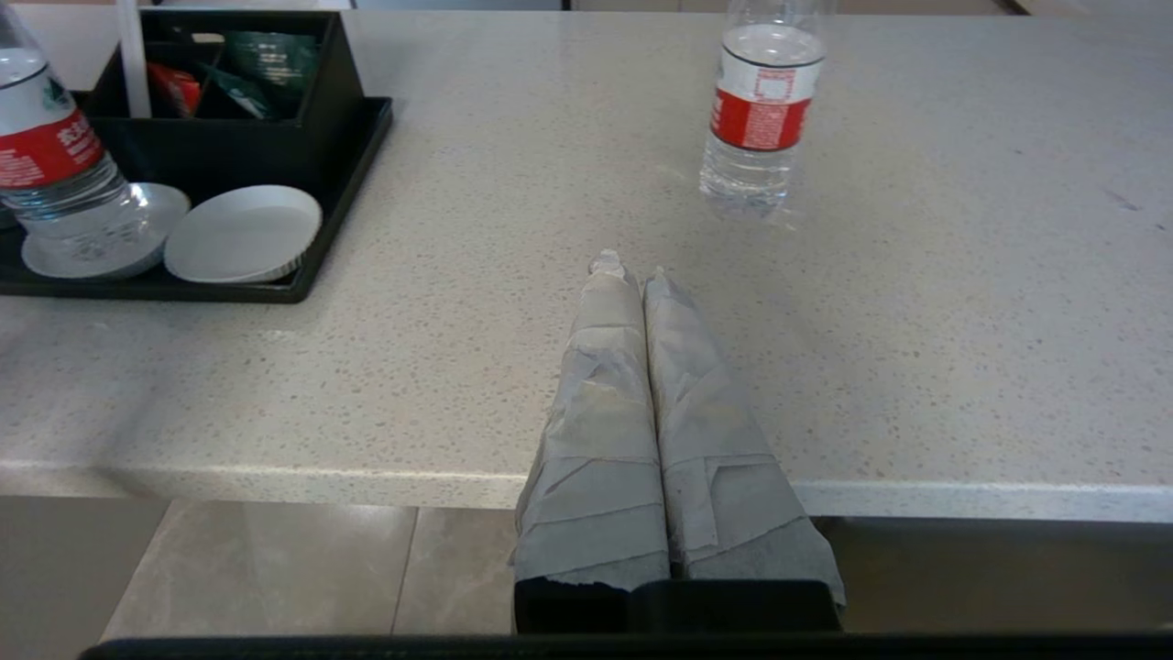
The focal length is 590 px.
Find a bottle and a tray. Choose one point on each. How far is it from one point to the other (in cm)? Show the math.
Bottle: pixel (772, 42), depth ≈ 36.1 cm
Tray: pixel (148, 287), depth ≈ 38.5 cm
Gap across the image ≈ 43.0 cm
Depth gap = 38.5 - 36.1 = 2.4 cm
Total distance = sqrt(gap across the image^2 + depth gap^2) = sqrt(43.0^2 + 2.4^2) = 43.1 cm
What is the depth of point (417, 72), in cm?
58.2
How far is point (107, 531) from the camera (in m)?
1.067
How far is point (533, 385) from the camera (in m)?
0.347
